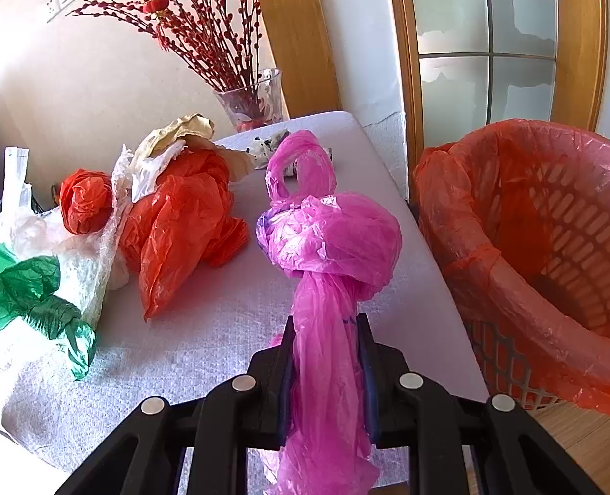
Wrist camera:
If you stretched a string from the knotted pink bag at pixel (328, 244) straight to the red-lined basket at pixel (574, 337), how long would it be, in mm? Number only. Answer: 130
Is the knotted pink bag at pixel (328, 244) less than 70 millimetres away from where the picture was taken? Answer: nope
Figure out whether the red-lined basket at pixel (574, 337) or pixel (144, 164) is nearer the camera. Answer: red-lined basket at pixel (574, 337)
